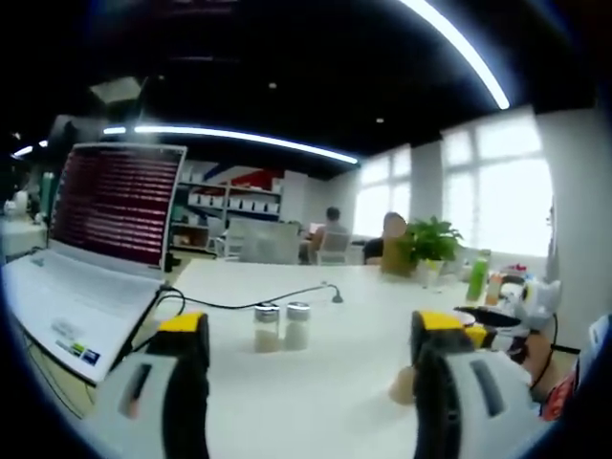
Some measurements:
Tell me whether pixel <419, 218> is closer to the camera than pixel <257, 187>. True or false?
Answer:
true
Work out how far pixel <421, 244> is from the camera's viewpoint. No need to be exact.
Answer:
0.9 m
Report the depth value at pixel <163, 189>. No need to be exact.
Answer:
0.3 m
